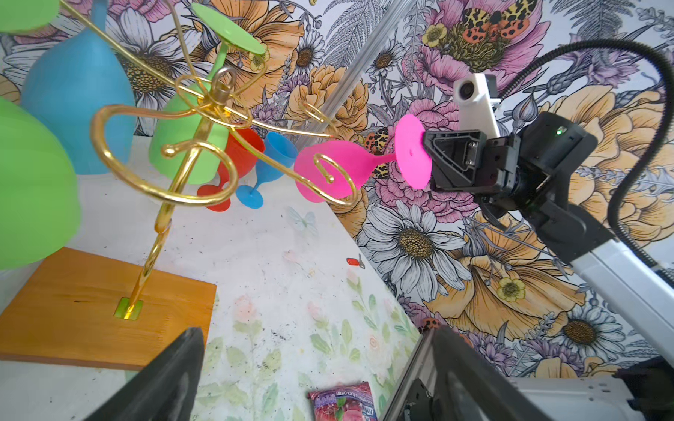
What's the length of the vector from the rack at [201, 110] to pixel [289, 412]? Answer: about 42 centimetres
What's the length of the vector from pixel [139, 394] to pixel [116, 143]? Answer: about 27 centimetres
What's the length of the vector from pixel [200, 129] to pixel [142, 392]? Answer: about 18 centimetres
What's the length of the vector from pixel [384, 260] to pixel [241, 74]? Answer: about 68 centimetres
